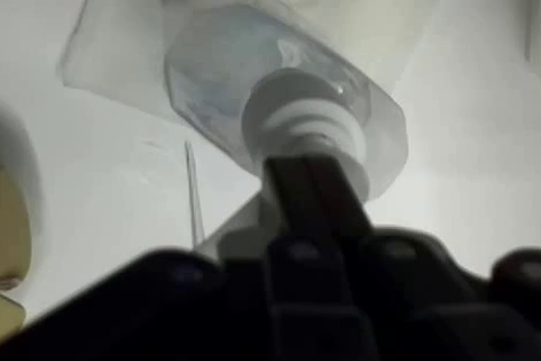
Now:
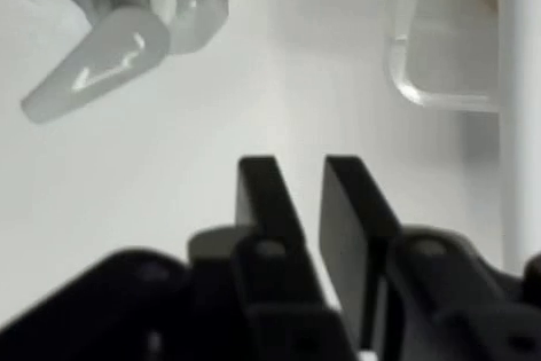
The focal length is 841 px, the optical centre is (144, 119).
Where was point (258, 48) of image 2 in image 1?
[407, 176]
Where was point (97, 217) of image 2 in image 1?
out of view
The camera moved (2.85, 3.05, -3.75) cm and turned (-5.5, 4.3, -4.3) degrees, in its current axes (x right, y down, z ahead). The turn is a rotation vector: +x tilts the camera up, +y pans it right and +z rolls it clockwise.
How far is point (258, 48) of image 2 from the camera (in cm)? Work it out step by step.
In image 1: (407, 176)
Lens distortion: small
Corrected for the turn = (407, 176) rotated by (5.5, -4.3, 4.3) degrees = (337, 112)
Parallax in x = 337 - 258 = 79 px
Pixels from centre = 337 - 144 = 193 px
Depth = (focal length * move right - pixels from centre * move ahead) / parallax = (841 * 2.85 - 193 * (-3.75)) / 79 = (2396.85 - (-723.75)) / 79 = 3120.6 / 79 = 39.5 cm
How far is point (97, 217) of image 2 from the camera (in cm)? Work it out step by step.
In image 1: out of view, so can't triangulate
Estimated depth ≈ 43.0 cm
